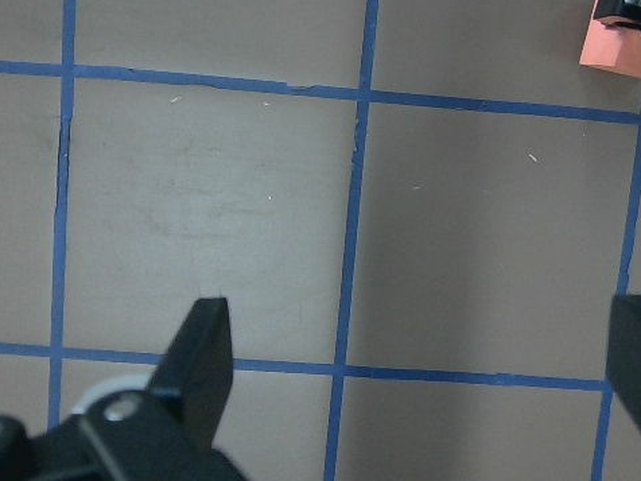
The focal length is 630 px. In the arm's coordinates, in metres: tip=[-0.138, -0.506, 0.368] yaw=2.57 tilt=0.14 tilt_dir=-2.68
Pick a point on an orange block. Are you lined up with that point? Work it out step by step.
Orange block: at (621, 50)
Where the gripper would land: (366, 164)
Offset right in the picture ≈ 0.188 m
Offset up in the picture ≈ 0.088 m
Picture right, in the arm's axes = (cos(yaw), sin(yaw)) = (cos(2.57), sin(2.57)) = (-0.841, 0.541)
Picture up, in the arm's axes = (-sin(yaw), cos(yaw)) = (-0.541, -0.841)
Move = offset right × picture right + offset up × picture up = 0.188 × (-0.841, 0.541) + 0.088 × (-0.541, -0.841) = (-0.206, 0.028) m
New position = tip + move = (-0.138, -0.506) + (-0.206, 0.028) = (-0.344, -0.478) m
Distance to move = √((-0.206)² + 0.028²) = 0.208 m
Lined up (within 0.02 m)? 0.208 ≥ 0.02, so no
